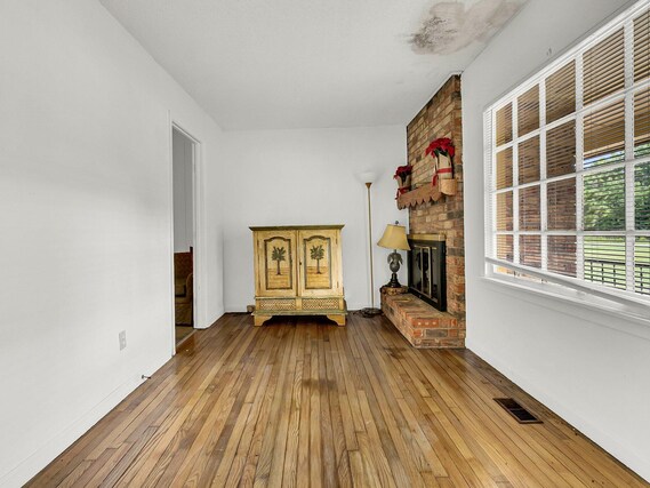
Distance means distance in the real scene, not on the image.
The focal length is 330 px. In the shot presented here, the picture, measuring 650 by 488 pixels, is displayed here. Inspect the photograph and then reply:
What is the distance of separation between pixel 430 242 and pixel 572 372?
1.90 metres

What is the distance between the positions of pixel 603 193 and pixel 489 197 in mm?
983

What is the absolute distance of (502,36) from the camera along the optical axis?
2.41 m

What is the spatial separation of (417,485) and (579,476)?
0.71m

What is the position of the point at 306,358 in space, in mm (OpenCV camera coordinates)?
(-161, 967, 2797)

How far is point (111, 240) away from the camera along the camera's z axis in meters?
2.03

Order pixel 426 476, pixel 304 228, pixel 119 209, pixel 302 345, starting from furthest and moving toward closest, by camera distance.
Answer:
1. pixel 304 228
2. pixel 302 345
3. pixel 119 209
4. pixel 426 476

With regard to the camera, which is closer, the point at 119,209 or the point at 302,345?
the point at 119,209

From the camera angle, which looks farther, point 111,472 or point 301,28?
point 301,28

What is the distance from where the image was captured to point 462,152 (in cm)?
303

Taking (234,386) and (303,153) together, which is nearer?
(234,386)

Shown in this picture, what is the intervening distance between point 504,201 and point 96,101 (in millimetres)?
2832

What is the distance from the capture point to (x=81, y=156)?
178cm

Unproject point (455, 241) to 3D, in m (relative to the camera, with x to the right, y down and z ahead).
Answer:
(1.19, -0.02, 3.09)

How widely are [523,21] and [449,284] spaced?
82.1 inches

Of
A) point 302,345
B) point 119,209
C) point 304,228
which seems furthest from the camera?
point 304,228

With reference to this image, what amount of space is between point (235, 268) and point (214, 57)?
8.45 ft

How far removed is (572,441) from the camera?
1.70 meters

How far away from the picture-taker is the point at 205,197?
3734mm

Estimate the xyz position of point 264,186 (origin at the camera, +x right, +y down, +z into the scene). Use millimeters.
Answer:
(-825, -772, 4424)

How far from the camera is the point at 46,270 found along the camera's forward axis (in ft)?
5.00

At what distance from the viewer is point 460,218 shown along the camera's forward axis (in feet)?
9.97

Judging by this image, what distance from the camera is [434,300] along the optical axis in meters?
3.45
